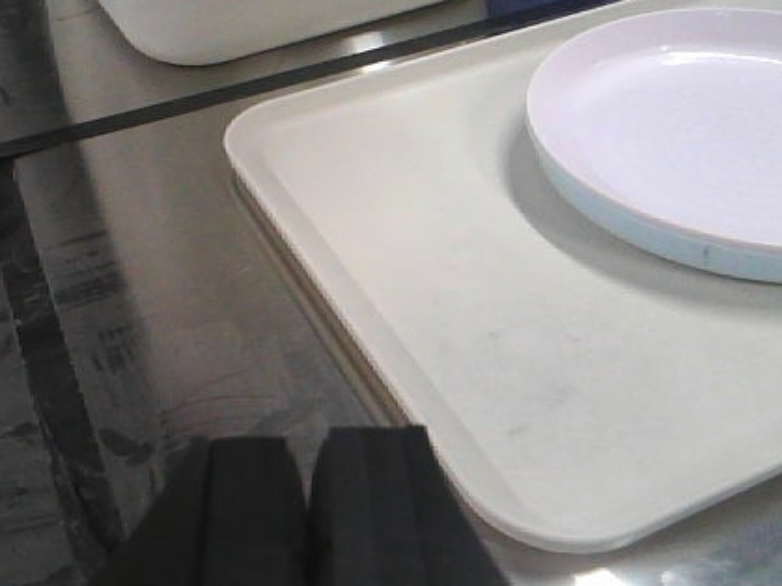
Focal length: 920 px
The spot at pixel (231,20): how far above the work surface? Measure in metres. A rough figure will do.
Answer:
~0.03 m
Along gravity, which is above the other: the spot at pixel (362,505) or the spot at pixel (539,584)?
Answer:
The spot at pixel (362,505)
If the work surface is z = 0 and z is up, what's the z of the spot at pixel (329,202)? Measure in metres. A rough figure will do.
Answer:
~0.00 m
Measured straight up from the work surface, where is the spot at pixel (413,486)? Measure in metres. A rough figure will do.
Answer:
~0.15 m
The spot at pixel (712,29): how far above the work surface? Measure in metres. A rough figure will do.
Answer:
~0.02 m
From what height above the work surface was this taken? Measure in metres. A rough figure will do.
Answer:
~0.24 m
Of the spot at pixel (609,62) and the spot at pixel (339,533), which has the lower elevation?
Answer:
The spot at pixel (609,62)
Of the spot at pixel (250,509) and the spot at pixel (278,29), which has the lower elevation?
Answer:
The spot at pixel (278,29)
